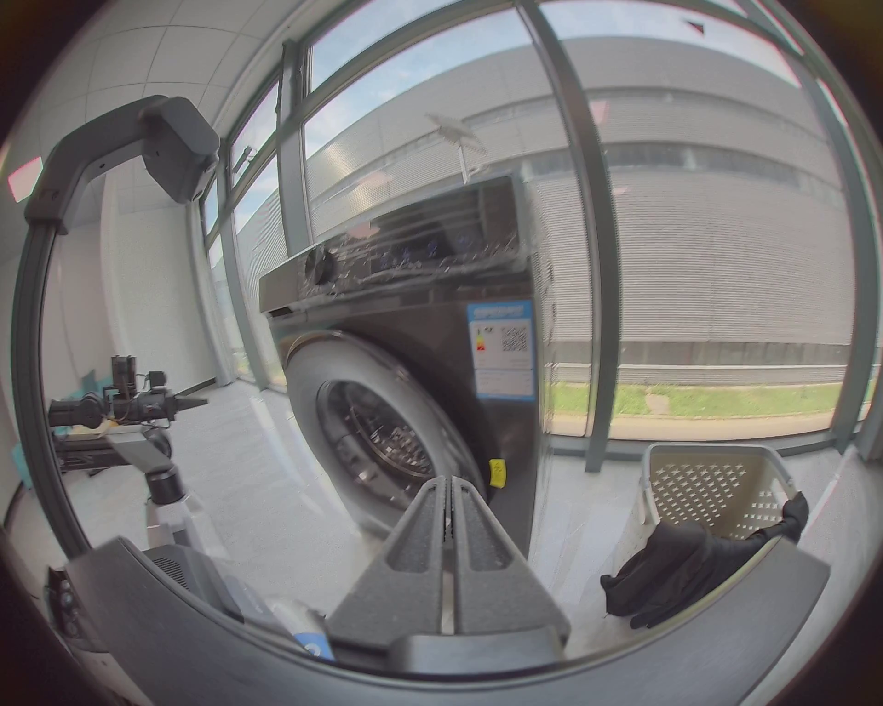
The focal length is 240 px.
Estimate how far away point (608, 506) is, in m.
0.60
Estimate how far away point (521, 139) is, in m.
0.64
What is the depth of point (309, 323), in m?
0.39
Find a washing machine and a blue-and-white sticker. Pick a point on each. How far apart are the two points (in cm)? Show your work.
Washing machine: pixel (403, 322), depth ≈ 28.9 cm
Blue-and-white sticker: pixel (501, 327), depth ≈ 23.4 cm
Offset across the image ≈ 10.8 cm
Depth offset = 28.9 − 23.4 = 5.5 cm
Straight-line distance = √(offset across the image² + depth offset²) = √(10.8² + 5.5²) = 12.1 cm
